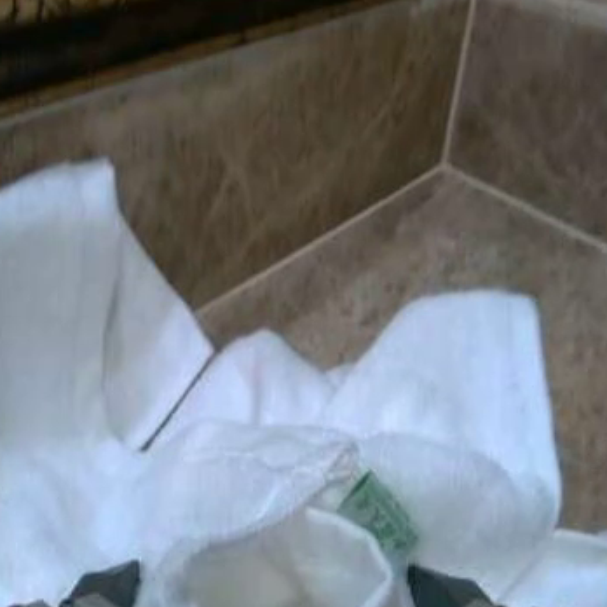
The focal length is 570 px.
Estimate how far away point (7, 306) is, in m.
0.230
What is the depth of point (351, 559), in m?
0.182
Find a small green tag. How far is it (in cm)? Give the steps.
Location: (368, 506)
Edges: (353, 490), (411, 548)
Size in pixels = sqrt((411 - 353)^2 + (548 - 490)^2) = 82 px
Real size: about 2.6 cm
Distance from the camera = focal length * real size / size in pixels = 570 * 2.6 / 82 = 18.1 cm
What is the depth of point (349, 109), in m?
0.405
